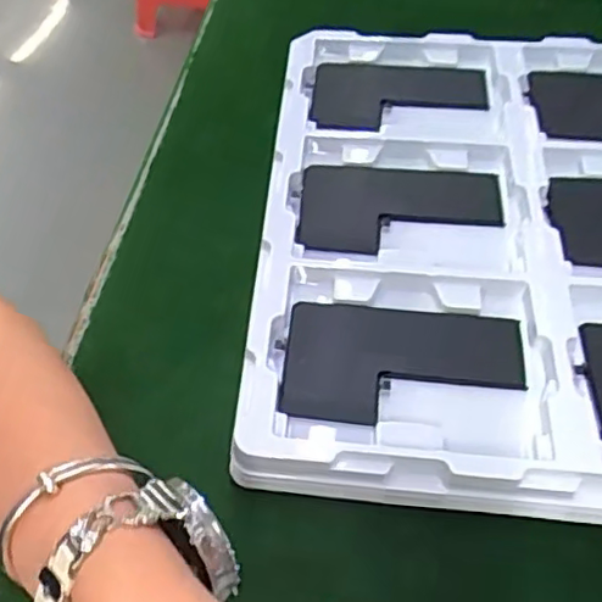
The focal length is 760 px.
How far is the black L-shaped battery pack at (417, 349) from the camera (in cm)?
34.5
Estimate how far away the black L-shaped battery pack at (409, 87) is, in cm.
46.3
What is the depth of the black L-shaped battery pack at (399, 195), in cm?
40.7
